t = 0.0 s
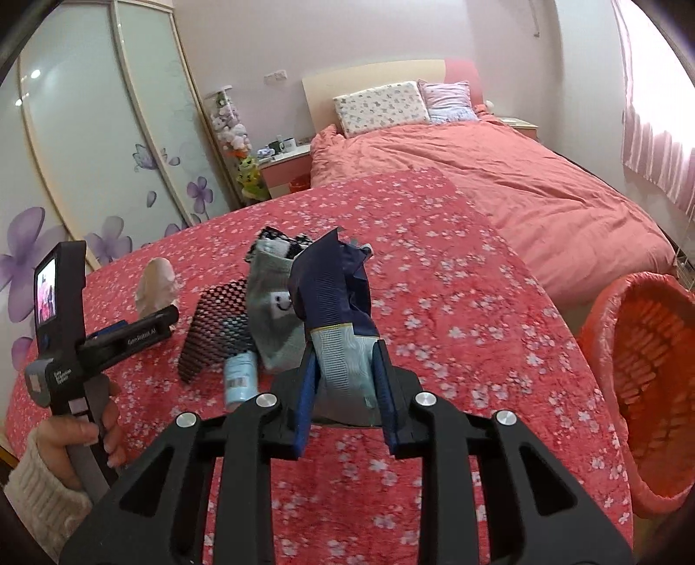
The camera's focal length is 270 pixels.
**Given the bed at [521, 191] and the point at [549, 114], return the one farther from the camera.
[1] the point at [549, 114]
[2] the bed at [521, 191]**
[1]

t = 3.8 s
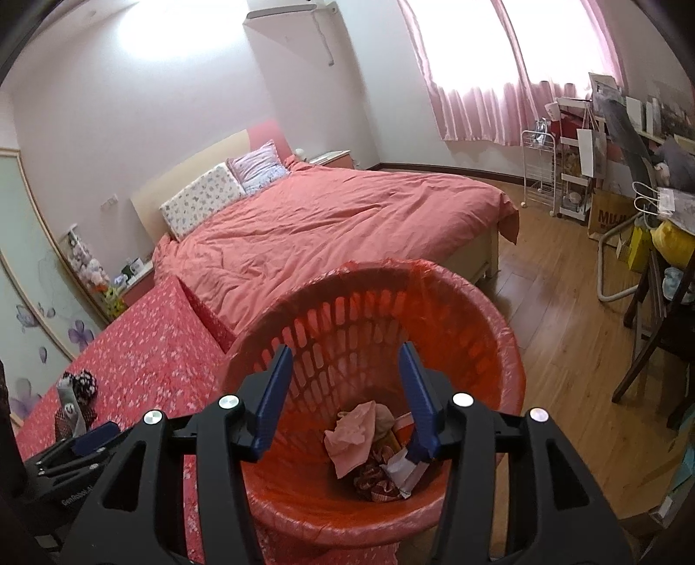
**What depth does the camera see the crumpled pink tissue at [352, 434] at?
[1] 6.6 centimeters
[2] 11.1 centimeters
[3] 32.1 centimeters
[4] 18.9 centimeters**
[3]

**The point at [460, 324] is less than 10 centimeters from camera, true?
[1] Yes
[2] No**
[2]

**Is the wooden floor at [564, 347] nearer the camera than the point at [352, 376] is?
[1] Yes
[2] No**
[2]

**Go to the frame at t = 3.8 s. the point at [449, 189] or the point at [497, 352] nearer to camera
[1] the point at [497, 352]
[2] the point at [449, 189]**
[1]

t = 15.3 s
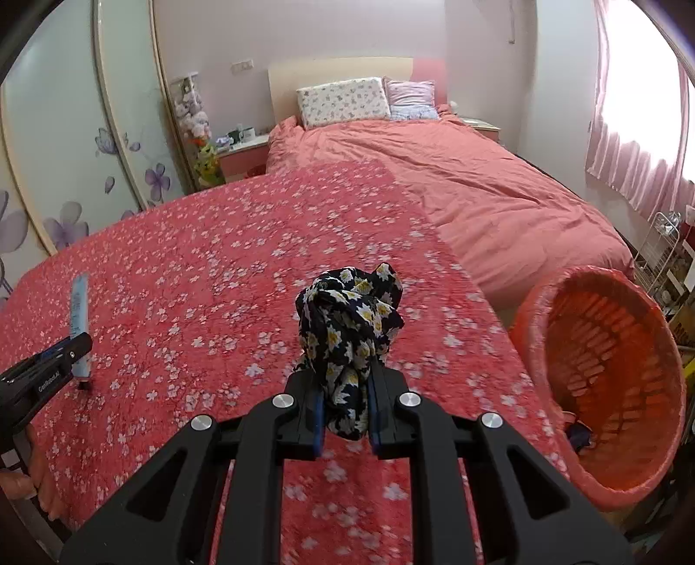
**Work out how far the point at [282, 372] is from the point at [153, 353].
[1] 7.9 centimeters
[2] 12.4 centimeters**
[2]

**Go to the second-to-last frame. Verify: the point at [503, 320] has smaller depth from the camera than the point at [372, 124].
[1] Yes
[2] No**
[1]

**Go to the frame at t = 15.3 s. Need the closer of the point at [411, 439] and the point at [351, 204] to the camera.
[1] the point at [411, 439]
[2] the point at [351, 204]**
[1]

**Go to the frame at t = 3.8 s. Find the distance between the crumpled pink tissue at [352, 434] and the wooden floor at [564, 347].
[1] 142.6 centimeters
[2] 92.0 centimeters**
[2]

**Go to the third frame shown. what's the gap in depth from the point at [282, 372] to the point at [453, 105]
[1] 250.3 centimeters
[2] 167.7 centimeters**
[2]

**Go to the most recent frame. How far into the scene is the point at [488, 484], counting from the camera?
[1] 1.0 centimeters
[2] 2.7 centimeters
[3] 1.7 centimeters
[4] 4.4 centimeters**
[4]

